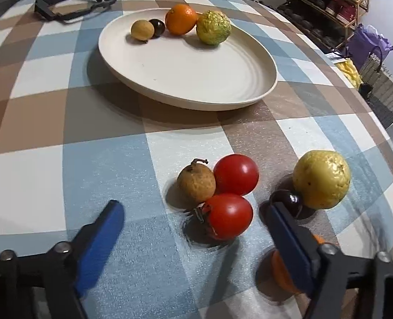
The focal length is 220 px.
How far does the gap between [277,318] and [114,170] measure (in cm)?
15.3

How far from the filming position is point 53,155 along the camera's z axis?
0.133 m

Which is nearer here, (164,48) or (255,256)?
(255,256)

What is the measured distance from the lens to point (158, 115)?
0.175m

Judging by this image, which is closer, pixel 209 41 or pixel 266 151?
pixel 266 151

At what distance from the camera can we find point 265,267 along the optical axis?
0.129 metres

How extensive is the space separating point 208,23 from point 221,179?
0.628 feet

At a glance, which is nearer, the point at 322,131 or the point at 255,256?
the point at 255,256

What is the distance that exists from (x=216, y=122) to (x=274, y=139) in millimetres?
57

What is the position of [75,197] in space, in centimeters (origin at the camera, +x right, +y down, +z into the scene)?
(-7.8, 2.6, 12.3)

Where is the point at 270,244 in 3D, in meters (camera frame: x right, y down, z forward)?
(0.052, 0.061, 0.139)

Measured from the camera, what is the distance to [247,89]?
217 mm

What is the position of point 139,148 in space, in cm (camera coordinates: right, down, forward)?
(-4.2, -0.8, 15.5)

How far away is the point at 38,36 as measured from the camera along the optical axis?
200 millimetres

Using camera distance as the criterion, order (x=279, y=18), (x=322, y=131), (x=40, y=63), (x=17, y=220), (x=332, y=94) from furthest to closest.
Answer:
1. (x=279, y=18)
2. (x=332, y=94)
3. (x=322, y=131)
4. (x=40, y=63)
5. (x=17, y=220)

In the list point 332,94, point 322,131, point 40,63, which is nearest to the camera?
point 40,63

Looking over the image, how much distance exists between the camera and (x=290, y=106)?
23.1 centimetres

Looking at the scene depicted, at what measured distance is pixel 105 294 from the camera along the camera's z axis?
0.324 feet

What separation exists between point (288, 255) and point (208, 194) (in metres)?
0.060

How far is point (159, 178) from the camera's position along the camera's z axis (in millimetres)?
147

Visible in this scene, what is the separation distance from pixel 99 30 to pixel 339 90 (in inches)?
15.64

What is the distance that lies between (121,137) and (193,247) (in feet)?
0.310

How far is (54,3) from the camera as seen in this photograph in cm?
25.7
